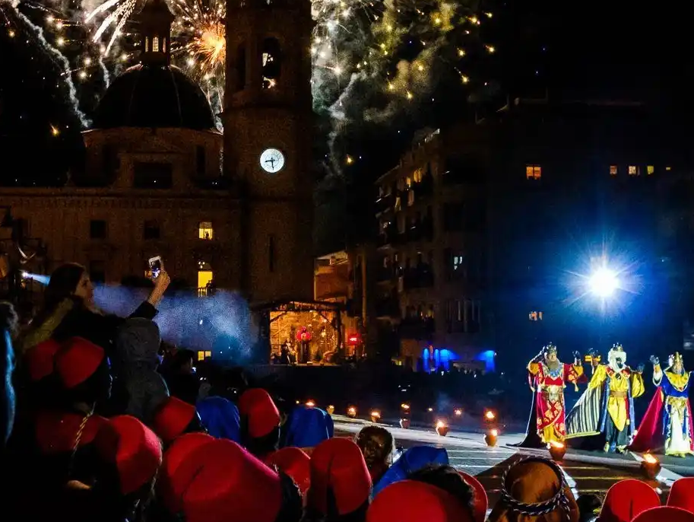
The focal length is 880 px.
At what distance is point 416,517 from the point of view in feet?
11.0

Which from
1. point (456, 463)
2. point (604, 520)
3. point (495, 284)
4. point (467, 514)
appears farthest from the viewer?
point (495, 284)

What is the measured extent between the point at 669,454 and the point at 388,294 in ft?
162

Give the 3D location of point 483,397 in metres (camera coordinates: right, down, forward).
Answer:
(4.64, 4.69, 30.12)

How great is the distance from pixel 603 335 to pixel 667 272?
470cm

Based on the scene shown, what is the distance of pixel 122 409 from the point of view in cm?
643

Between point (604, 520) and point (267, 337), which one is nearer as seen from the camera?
point (604, 520)

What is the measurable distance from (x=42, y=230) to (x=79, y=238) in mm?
2685

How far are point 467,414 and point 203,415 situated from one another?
22758mm

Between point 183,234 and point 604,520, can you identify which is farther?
point 183,234

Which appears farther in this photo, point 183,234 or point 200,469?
point 183,234

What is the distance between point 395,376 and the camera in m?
35.3

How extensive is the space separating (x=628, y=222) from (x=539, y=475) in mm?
53400

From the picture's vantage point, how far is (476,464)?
16.3m

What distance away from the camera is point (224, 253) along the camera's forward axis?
199ft

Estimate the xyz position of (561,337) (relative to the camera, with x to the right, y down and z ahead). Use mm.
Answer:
(12424, 4485, 51592)

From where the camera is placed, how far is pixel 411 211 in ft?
210

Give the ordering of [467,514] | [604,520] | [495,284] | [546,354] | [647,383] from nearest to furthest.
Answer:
1. [467,514]
2. [604,520]
3. [546,354]
4. [647,383]
5. [495,284]

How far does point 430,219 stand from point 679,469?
43.4 meters

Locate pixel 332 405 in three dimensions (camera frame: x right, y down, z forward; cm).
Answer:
(-57, 554, 3323)

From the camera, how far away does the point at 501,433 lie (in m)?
23.9

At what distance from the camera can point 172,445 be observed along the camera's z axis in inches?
193

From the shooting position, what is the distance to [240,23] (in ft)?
191
